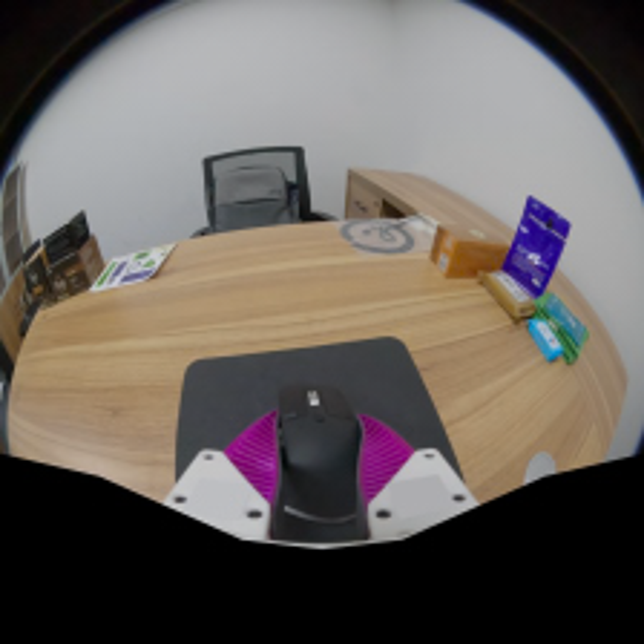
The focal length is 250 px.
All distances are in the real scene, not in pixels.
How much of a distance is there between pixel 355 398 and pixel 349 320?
0.369 feet

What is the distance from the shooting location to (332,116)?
3.769 feet

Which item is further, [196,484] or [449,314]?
[449,314]

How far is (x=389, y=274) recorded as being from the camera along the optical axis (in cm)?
40.2

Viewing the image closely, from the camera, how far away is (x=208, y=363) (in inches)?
10.14

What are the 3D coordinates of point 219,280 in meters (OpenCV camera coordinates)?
(-0.164, -0.065, 0.376)

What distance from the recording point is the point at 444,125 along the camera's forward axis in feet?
3.02

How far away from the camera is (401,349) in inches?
11.13

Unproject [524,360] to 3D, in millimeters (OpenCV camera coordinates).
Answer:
(295, 58, 273)

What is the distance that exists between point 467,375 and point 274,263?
33.9 centimetres

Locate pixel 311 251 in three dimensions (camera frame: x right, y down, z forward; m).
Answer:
(-0.019, -0.127, 0.448)

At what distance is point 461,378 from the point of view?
0.26m

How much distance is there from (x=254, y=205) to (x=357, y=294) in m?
0.65

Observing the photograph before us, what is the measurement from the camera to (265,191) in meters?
0.81

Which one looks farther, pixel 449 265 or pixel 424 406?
pixel 449 265

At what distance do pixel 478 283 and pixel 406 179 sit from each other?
3.086ft

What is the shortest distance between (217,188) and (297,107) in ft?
2.90

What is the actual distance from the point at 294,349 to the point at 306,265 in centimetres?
18.0

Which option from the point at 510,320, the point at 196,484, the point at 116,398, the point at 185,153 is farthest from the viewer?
the point at 185,153

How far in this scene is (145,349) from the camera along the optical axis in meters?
0.27

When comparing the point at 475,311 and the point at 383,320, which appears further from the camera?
the point at 475,311

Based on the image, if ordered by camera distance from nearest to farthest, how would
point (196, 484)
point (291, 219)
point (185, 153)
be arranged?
point (196, 484), point (291, 219), point (185, 153)

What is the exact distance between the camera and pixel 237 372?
9.95 inches
